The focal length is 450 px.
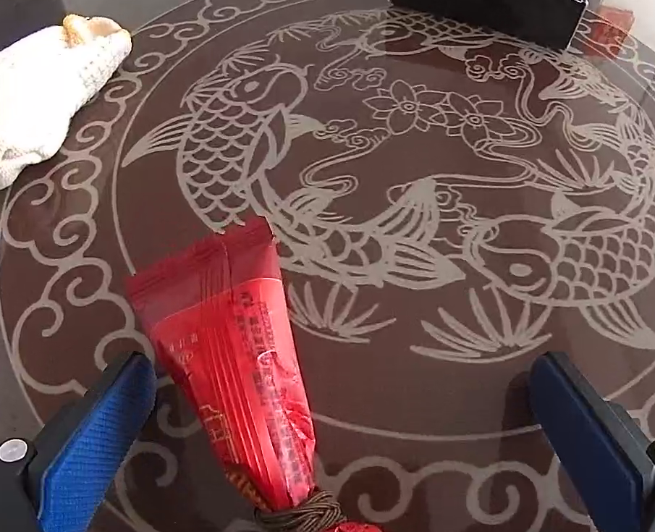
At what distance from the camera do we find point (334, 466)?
0.105 metres

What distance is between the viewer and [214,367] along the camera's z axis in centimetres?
8.9

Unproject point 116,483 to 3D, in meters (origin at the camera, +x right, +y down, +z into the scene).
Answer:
(-0.057, 0.060, 0.102)

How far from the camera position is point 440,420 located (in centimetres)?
11.0

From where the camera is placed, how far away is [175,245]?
139 millimetres

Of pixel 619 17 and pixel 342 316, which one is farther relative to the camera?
pixel 619 17

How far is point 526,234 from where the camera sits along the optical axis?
13.7 cm

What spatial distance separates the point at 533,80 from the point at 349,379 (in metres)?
0.160

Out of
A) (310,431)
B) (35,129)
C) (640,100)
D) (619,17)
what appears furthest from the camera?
(619,17)

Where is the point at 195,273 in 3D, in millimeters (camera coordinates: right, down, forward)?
(-31, 2, 103)

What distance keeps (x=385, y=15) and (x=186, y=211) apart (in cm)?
15.2

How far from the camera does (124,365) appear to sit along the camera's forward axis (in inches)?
3.98

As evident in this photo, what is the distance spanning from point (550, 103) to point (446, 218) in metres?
0.087

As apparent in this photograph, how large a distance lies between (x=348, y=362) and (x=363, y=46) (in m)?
0.149

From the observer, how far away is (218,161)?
6.15 inches

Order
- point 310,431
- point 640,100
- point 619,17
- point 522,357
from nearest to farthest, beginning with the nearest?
point 310,431 → point 522,357 → point 640,100 → point 619,17

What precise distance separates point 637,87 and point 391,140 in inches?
5.94

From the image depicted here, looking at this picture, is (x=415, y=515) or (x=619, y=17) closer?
(x=415, y=515)

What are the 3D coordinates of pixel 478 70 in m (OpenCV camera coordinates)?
(0.070, -0.089, 0.182)

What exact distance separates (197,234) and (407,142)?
8.2cm

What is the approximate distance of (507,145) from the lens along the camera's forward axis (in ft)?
0.518

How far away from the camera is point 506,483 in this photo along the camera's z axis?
100mm

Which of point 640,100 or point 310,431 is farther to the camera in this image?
point 640,100
